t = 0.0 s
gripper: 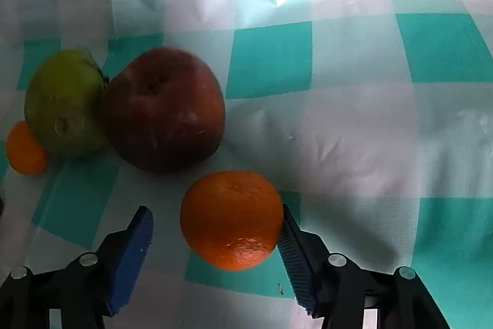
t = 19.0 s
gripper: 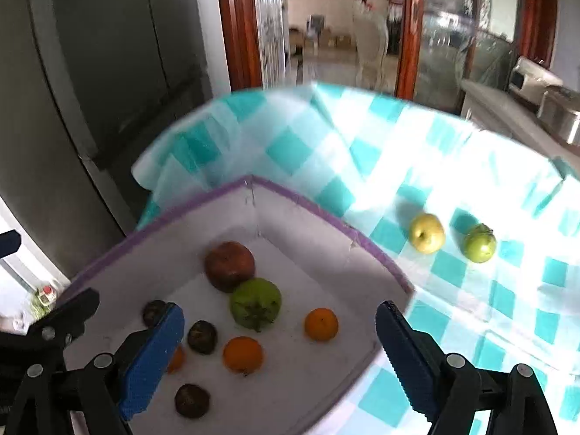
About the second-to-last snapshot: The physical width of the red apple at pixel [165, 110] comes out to 2.4 in.
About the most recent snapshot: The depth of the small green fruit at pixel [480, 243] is 13.1 in.
